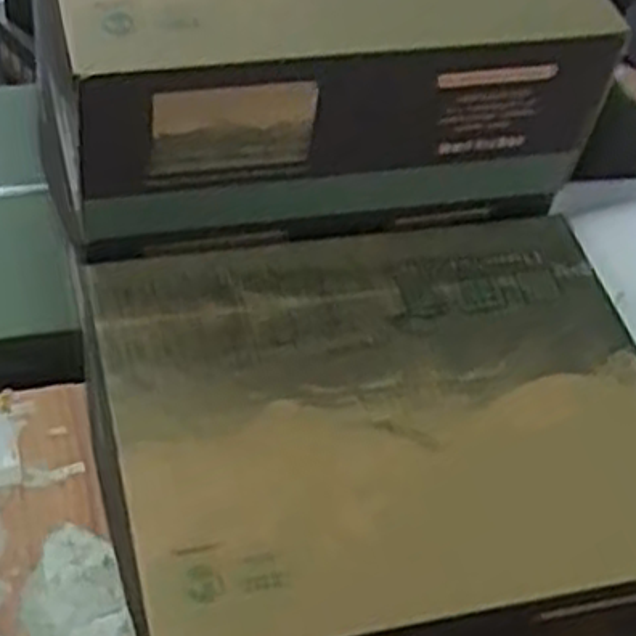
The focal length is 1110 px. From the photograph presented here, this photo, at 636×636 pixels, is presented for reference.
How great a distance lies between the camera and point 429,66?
619mm

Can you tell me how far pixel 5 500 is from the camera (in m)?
0.713

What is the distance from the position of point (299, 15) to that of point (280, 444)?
250 mm

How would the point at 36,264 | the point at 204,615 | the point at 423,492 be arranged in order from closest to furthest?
the point at 204,615
the point at 423,492
the point at 36,264

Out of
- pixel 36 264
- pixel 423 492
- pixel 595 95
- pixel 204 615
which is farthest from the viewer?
pixel 36 264

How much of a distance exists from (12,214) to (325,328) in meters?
0.470

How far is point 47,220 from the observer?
1.037 meters

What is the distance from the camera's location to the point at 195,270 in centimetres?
68.2

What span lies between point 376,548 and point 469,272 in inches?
8.34

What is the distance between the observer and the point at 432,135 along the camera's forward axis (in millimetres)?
666

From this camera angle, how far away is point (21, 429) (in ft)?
2.435

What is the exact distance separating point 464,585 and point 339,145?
0.842ft

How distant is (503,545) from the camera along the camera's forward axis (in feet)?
1.945

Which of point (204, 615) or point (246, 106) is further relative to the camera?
point (246, 106)

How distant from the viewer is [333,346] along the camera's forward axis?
26.10 inches

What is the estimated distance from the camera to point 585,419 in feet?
2.146

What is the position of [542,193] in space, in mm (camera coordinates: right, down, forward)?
(151, -85, 756)

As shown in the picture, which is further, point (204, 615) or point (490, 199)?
point (490, 199)

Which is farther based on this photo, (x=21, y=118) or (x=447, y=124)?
(x=21, y=118)

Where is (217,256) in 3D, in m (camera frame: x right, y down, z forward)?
(-0.063, -0.039, 0.692)

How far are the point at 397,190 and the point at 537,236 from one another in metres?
0.110

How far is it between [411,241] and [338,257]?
0.055m

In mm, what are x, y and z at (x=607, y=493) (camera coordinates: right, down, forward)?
(156, 95, 619)
